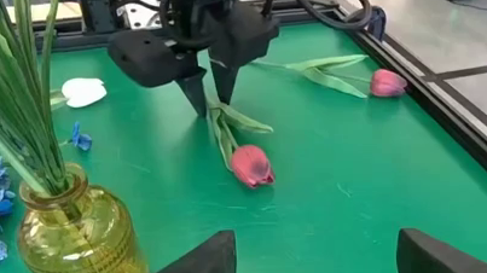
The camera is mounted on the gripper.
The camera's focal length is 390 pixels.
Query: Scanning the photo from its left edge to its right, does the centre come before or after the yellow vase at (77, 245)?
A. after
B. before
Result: A.
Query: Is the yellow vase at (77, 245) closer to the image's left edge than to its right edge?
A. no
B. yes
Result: B.
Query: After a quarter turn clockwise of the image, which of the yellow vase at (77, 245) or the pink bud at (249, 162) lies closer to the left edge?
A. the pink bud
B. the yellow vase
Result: B.
